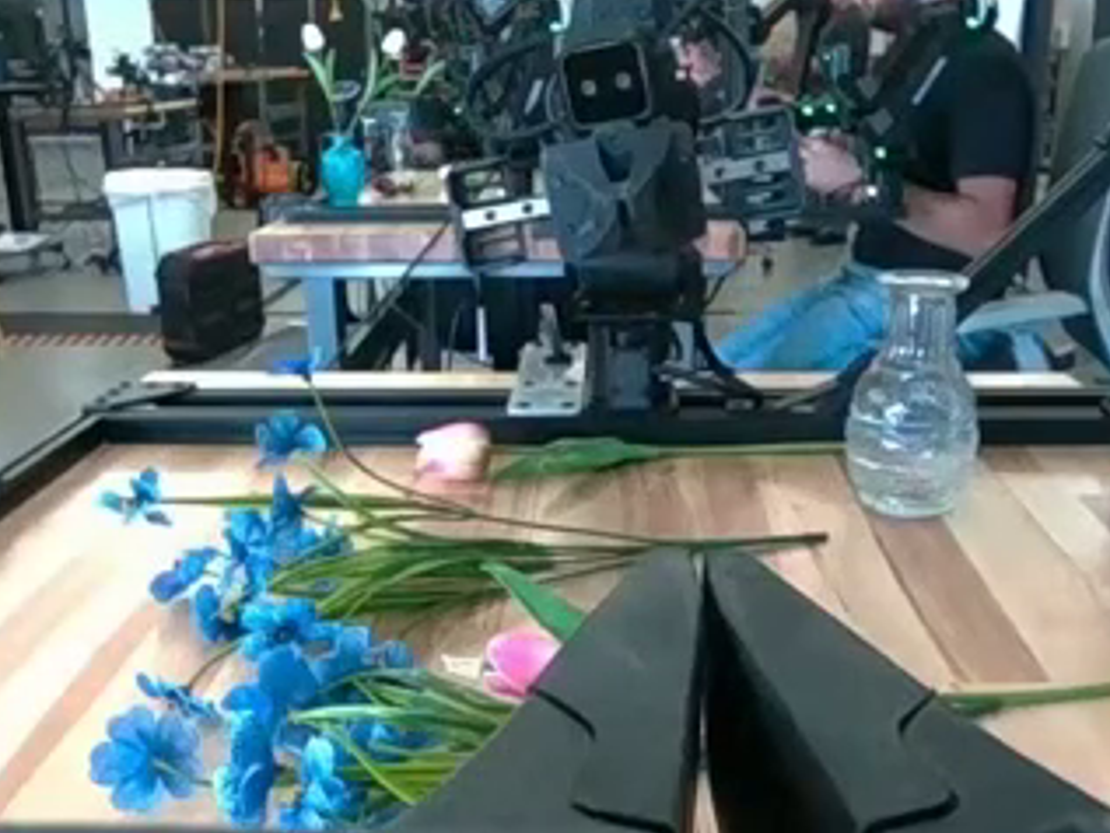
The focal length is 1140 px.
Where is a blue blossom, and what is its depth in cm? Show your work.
Position in the image: (148, 754)
Endpoints: (91, 777), (196, 739)
Size in pixels = sqrt((196 - 91)**2 + (777 - 739)**2) = 112 px
True size ~ 3.7 cm
Distance from the camera = focal length * true size / size in pixels = 1140 * 3.7 / 112 = 37.7 cm
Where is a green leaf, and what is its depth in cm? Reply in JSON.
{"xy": [569, 456], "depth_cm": 71.9}
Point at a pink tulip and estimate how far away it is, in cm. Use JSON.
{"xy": [512, 645], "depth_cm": 45.0}
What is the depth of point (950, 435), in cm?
63.0
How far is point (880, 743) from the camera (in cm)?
6.8
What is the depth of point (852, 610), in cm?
54.2
